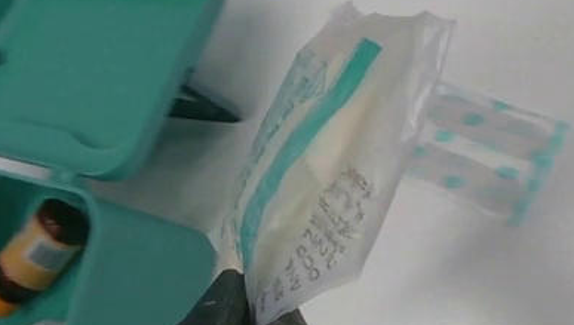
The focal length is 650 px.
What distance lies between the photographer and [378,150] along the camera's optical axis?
116 mm

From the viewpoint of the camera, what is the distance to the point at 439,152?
15.26 inches

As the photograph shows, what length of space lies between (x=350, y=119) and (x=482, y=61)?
29.5 cm

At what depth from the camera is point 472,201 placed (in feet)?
1.216

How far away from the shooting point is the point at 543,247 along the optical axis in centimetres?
34.6

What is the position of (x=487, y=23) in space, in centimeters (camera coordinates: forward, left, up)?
(39.5, -12.0, 8.3)

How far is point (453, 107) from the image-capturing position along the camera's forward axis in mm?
391

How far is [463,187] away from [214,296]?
27.9 cm

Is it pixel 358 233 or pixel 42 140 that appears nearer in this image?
pixel 358 233

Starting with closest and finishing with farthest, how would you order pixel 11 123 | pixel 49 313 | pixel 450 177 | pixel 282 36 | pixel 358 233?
pixel 358 233 → pixel 450 177 → pixel 11 123 → pixel 282 36 → pixel 49 313

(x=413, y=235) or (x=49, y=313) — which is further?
(x=49, y=313)

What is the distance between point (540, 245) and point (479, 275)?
36 mm

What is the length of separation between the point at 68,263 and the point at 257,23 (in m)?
0.237

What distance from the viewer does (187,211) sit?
0.466 metres

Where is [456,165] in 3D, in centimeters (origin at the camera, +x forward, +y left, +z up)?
(38.1, -10.0, -0.2)

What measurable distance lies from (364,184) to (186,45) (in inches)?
10.98

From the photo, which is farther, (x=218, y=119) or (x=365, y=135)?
(x=218, y=119)

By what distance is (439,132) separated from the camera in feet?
1.281

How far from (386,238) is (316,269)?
11.06 inches

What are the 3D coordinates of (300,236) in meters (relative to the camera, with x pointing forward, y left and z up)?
(0.118, -0.002, -0.014)

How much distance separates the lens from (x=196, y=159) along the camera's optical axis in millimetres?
475

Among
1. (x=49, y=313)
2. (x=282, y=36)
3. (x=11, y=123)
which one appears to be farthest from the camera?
(x=49, y=313)

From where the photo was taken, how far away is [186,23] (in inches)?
16.47
